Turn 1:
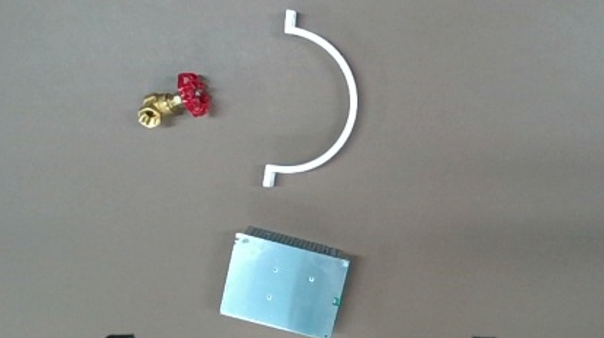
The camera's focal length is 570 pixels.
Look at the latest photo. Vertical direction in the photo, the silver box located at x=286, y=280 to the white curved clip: up.
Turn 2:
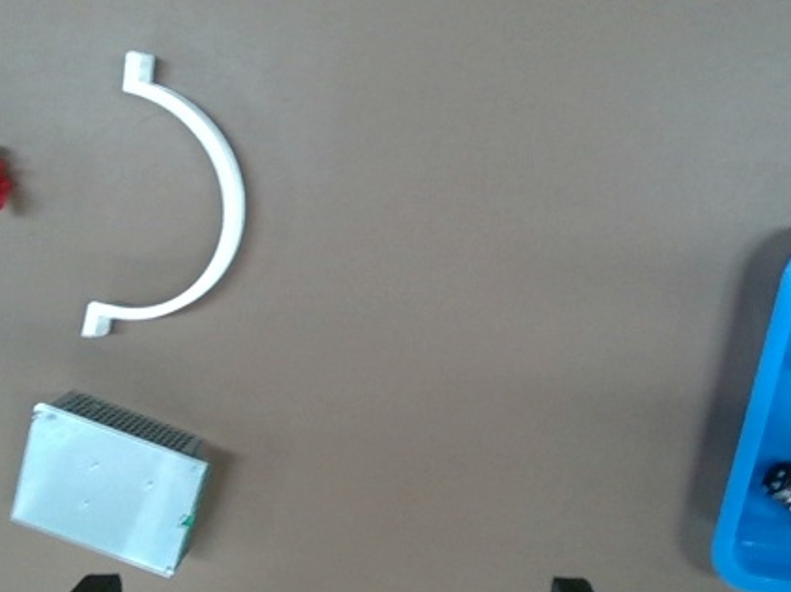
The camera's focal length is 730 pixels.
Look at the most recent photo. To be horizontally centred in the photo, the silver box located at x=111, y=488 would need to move right.
